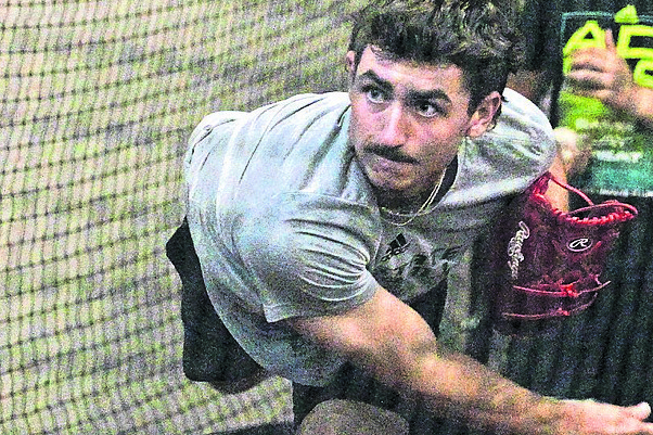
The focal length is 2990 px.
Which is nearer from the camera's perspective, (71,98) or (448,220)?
(448,220)

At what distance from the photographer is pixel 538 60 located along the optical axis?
5.79 m

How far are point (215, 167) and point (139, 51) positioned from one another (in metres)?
3.42

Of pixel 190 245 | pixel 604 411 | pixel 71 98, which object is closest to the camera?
pixel 604 411

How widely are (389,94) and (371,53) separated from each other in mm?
90

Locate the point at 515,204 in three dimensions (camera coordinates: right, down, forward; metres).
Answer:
(0.30, -0.02, 4.78)

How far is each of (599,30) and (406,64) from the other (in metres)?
1.43

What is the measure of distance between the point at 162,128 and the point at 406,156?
13.0 ft

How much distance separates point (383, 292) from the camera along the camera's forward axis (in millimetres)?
4375

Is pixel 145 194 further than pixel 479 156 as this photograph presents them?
Yes

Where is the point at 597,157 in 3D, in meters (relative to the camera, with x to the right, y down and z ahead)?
(0.51, -0.11, 5.62)

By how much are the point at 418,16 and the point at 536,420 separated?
0.63 m

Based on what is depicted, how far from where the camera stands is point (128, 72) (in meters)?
8.08

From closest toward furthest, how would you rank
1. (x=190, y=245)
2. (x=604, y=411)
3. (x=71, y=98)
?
(x=604, y=411)
(x=190, y=245)
(x=71, y=98)

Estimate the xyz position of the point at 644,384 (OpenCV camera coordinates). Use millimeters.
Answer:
(644, 338, 6068)

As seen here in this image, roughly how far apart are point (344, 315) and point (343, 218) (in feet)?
0.50

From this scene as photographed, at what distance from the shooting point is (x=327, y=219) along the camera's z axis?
165 inches

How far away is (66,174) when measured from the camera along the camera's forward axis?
7.97 meters

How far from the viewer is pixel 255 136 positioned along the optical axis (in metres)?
4.60

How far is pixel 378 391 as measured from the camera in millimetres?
5027

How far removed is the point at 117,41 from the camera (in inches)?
318

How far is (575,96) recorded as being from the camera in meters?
5.56

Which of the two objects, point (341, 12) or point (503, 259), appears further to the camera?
point (341, 12)
